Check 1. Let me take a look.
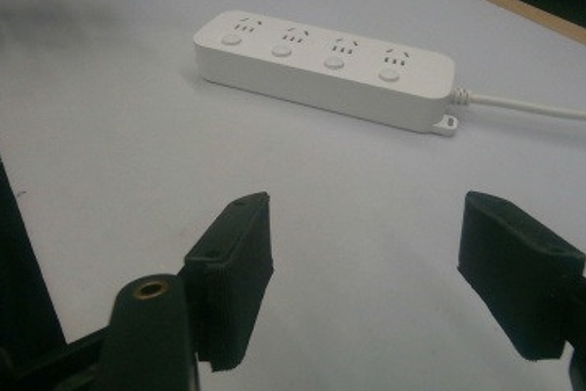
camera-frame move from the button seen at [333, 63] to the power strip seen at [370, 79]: 27 mm to the right, 14 mm down and 7 mm back
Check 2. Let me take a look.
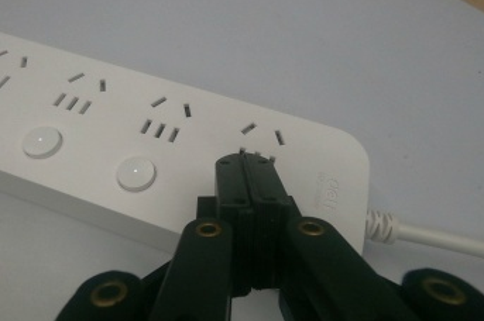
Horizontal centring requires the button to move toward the right.
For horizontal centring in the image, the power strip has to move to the right.
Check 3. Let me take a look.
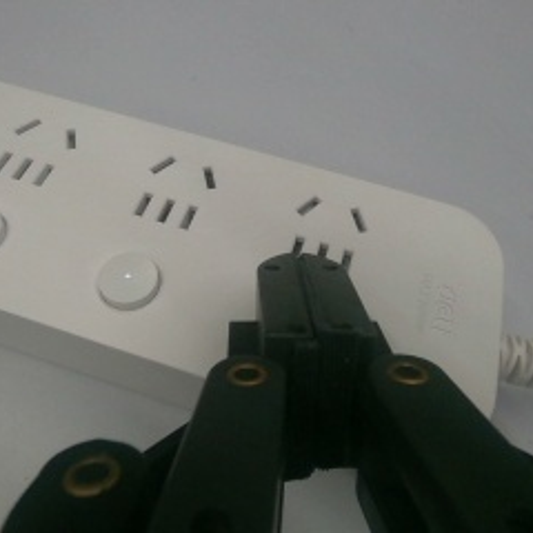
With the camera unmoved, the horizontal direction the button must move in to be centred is right.
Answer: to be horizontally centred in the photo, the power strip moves right.
